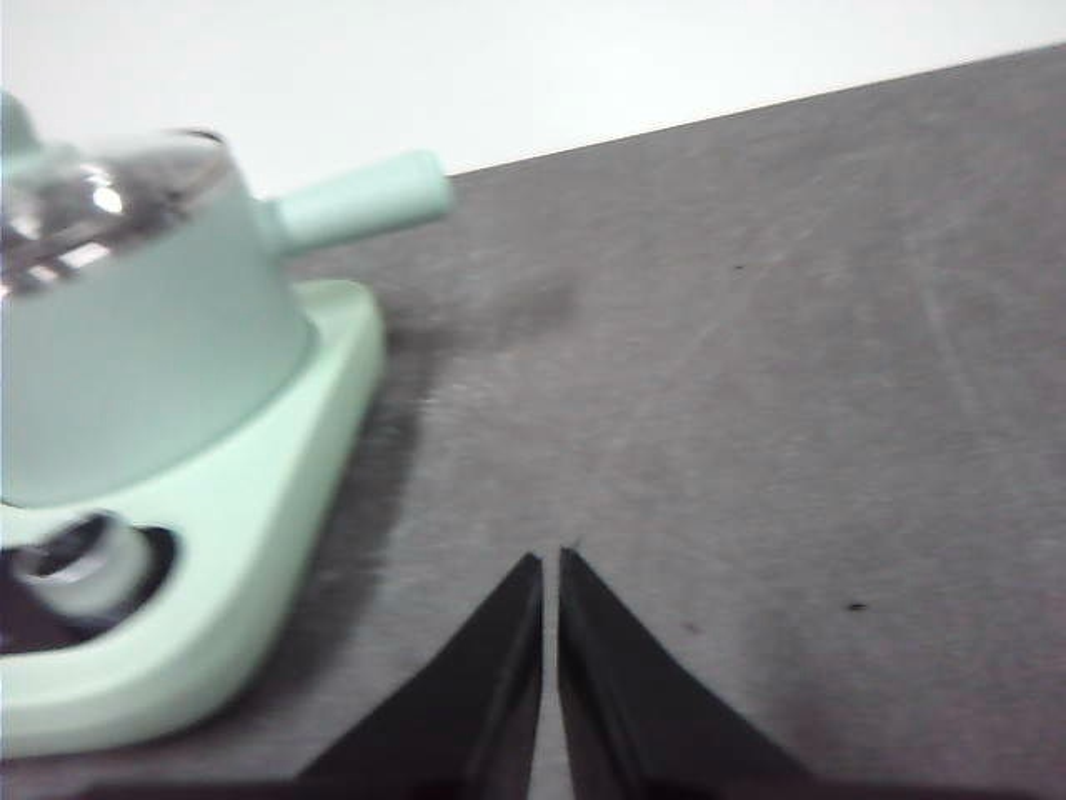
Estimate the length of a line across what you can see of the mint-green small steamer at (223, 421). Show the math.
Actual span ≈ 21.1 cm
Endpoints: (221, 704), (226, 149)
Span in pixels = √((226 − 221)² + (704 − 149)²) = 555 px
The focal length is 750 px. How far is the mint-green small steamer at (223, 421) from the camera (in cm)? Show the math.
Distance from the camera = focal length × actual span / span in pixels = 750 × 21.1 / 555 = 28.5 cm
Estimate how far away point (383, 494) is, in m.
0.344
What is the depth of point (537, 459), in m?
0.340
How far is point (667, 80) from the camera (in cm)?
66.9
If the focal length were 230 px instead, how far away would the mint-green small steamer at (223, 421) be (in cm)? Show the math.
Distance from the camera = focal length × actual span / span in pixels = 230 × 21.1 / 555 = 8.7 cm
